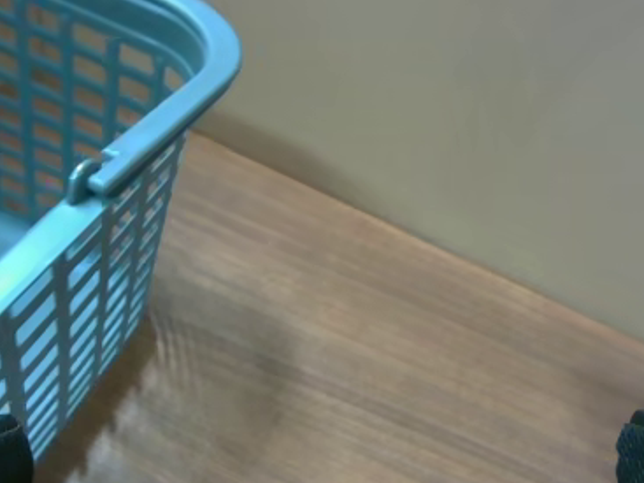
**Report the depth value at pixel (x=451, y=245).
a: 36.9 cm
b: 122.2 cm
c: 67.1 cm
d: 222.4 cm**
c: 67.1 cm

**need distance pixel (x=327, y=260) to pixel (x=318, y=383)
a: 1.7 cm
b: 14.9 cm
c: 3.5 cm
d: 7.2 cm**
b: 14.9 cm

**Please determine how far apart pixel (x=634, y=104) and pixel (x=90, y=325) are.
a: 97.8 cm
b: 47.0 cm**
b: 47.0 cm

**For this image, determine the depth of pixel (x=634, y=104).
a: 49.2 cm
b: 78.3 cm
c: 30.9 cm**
a: 49.2 cm

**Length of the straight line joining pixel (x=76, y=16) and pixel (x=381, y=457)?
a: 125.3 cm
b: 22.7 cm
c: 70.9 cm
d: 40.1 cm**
d: 40.1 cm

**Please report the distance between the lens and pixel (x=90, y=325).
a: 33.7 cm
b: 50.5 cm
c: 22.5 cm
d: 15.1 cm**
a: 33.7 cm

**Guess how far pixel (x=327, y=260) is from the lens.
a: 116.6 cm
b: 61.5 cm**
b: 61.5 cm

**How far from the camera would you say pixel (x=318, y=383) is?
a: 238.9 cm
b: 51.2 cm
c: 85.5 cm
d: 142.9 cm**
b: 51.2 cm

